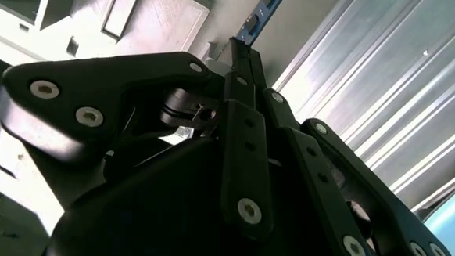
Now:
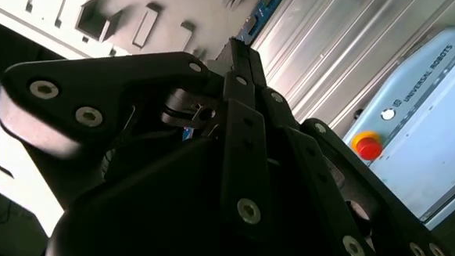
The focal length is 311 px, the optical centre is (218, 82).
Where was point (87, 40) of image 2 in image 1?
[26, 29]
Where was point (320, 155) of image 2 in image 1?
on the gripper
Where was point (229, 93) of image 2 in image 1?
on the gripper
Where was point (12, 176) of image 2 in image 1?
on the gripper
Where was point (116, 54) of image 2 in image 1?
[78, 51]
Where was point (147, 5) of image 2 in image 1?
out of view
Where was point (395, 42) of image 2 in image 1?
out of view
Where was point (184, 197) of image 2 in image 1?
on the gripper
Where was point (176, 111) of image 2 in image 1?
moved
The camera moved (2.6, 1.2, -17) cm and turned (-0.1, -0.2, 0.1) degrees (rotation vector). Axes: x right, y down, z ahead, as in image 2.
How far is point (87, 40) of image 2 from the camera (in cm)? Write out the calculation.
Same point in image 1: (26, 29)
Lens distortion: small
With the camera's turn undone = (26, 29) rotated by (0.1, 0.2, -0.1) degrees = (27, 29)
Shift in x = 27 − 87 = -60 px
Pixels from centre = 27 − 218 = -191 px
Depth = (focal length × move right − pixels from centre × move ahead) / shift = (311 × 2.6 − (-191) × (-17)) / (-60) = (808.6 − 3247) / (-60) = -2438.4 / (-60) = 40.6 cm
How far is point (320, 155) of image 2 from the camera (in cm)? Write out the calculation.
Same point in image 1: it moves with the camera, so can't triangulate
Depth ≈ 9.7 cm
